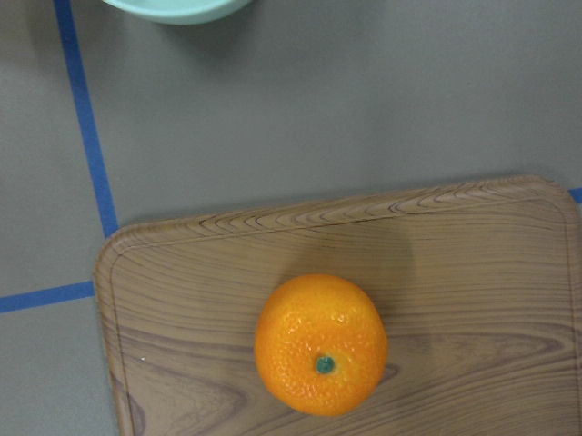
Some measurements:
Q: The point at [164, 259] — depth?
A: roughly 256 mm
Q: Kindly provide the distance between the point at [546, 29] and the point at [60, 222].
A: roughly 320 mm
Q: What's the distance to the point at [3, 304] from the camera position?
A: roughly 270 mm
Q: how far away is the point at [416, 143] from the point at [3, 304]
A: roughly 281 mm
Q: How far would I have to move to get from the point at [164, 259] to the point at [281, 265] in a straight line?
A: roughly 71 mm
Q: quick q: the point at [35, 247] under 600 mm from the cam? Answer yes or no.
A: yes
